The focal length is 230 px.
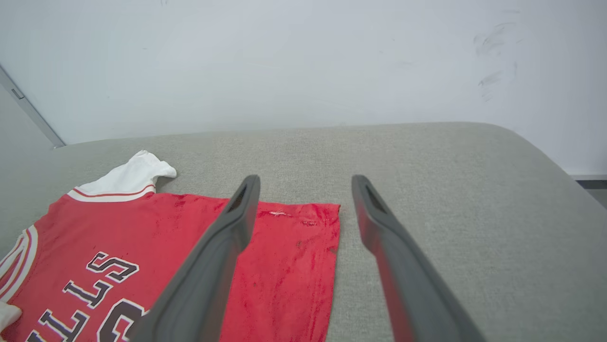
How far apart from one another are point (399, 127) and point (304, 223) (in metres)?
0.30

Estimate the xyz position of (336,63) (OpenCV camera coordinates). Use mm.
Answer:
(84, -250, 557)

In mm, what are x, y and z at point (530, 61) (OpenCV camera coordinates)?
(520, -241, 499)

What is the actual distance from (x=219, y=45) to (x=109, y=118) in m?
0.49

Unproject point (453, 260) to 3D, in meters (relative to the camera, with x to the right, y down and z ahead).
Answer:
(0.150, 0.093, 0.225)

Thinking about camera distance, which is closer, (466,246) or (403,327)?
(403,327)

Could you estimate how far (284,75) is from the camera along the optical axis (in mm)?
588

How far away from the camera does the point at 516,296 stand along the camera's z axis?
19.6 cm

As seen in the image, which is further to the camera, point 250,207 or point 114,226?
point 114,226

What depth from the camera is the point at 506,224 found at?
25.0 cm

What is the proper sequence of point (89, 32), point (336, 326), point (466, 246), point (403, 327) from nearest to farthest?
point (403, 327)
point (336, 326)
point (466, 246)
point (89, 32)

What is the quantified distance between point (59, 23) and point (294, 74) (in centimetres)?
64.3

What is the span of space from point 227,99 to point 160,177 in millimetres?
343

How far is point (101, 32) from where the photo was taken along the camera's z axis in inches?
22.53

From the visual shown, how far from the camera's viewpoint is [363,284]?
216 millimetres

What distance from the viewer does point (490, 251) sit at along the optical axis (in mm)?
228

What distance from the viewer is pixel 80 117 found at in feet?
2.48

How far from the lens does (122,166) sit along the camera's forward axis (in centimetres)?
40.1

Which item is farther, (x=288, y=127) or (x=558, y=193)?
(x=288, y=127)

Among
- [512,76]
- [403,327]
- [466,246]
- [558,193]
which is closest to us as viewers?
[403,327]

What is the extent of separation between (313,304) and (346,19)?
0.54 metres

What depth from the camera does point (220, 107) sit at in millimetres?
667

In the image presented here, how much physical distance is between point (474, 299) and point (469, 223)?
88 millimetres
